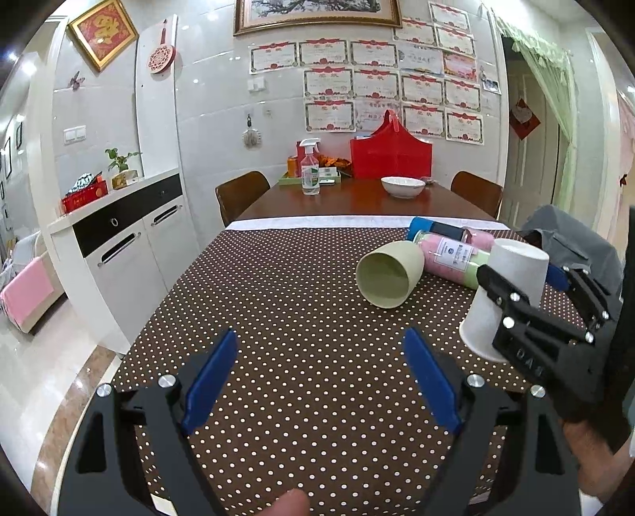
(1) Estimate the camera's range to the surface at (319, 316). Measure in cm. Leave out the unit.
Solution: 32.1
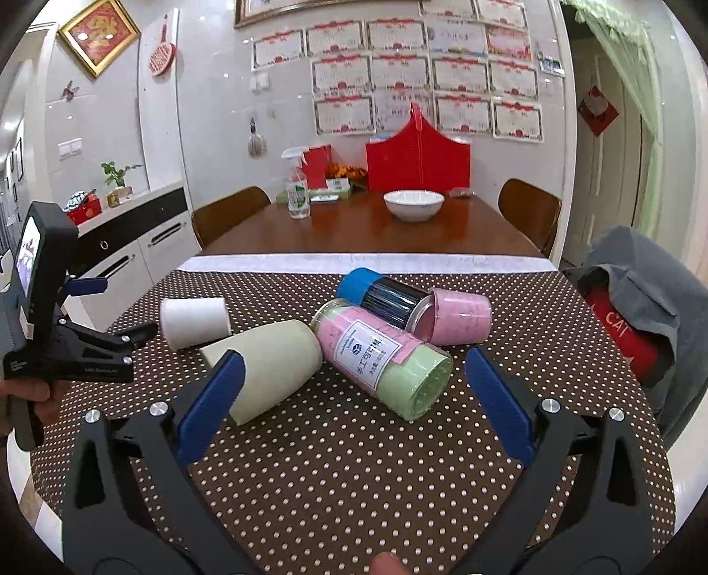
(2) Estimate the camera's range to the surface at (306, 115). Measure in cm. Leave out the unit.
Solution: 110.4
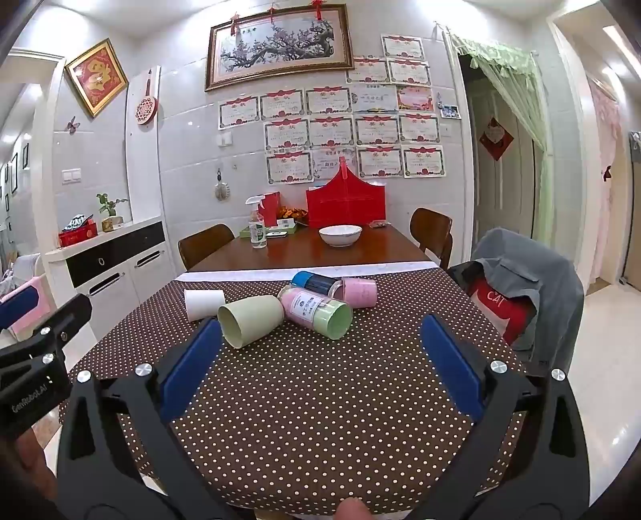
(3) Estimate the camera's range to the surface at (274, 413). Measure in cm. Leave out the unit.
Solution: 25.4
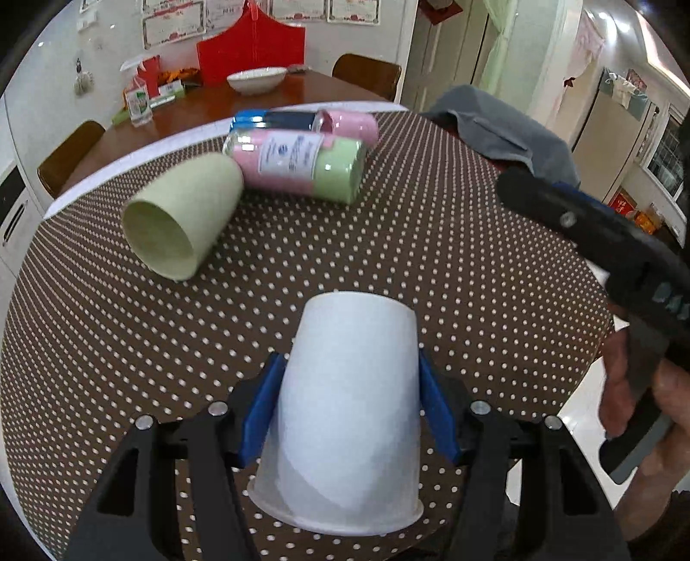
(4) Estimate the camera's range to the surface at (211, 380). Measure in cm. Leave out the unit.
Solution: 15.1
